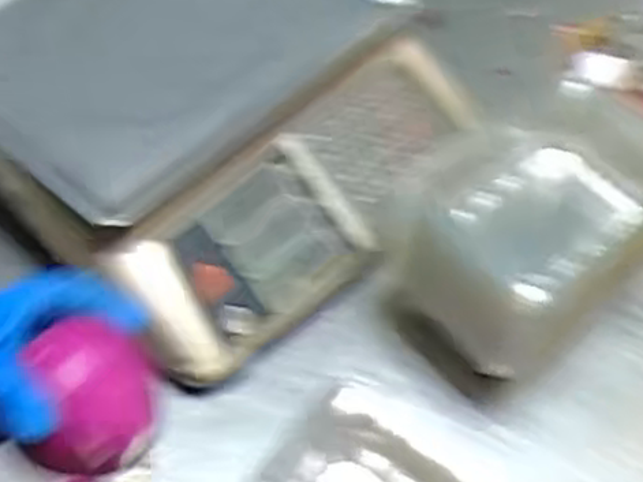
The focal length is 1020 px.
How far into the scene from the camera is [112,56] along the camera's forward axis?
72.4cm

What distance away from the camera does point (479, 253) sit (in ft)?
2.154

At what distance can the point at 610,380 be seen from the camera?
2.484 feet

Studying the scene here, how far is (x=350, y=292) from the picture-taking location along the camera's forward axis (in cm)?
76.0

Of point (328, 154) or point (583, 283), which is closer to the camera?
point (583, 283)

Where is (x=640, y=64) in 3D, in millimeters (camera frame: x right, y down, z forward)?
(293, -162, 937)

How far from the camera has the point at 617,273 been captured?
67.5 cm

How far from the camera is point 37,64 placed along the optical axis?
70.4cm

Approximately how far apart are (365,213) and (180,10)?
0.674ft

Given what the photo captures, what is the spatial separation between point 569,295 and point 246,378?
0.726 feet

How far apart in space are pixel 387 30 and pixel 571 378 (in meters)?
0.301

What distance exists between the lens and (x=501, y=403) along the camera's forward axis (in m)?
0.735

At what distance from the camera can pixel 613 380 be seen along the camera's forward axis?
0.758 meters

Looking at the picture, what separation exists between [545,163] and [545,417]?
18.3 centimetres

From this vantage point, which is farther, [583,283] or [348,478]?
[583,283]

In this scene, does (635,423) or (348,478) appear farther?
(635,423)

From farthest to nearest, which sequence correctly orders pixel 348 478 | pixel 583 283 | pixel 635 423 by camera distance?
pixel 635 423
pixel 583 283
pixel 348 478

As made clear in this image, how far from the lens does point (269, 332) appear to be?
2.305 ft

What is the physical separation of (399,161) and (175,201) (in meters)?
0.181

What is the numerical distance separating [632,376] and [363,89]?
0.294 m

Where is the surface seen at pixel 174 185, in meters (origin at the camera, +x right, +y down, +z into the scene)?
(-0.101, -0.038, 0.690)

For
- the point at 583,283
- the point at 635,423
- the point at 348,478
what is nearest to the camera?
the point at 348,478

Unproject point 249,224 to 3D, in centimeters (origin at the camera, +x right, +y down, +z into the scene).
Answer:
(-5.1, -1.1, 70.7)
